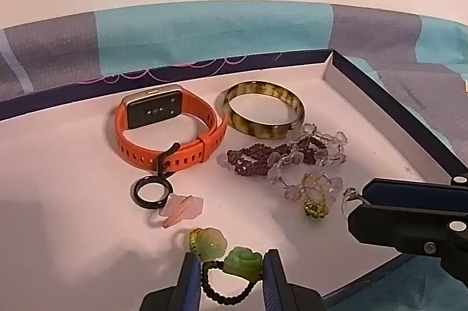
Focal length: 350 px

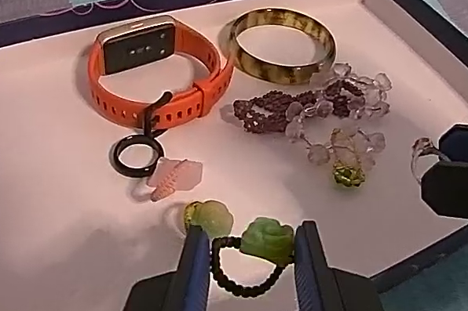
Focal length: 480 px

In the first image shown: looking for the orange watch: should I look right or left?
left
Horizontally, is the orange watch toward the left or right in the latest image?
left
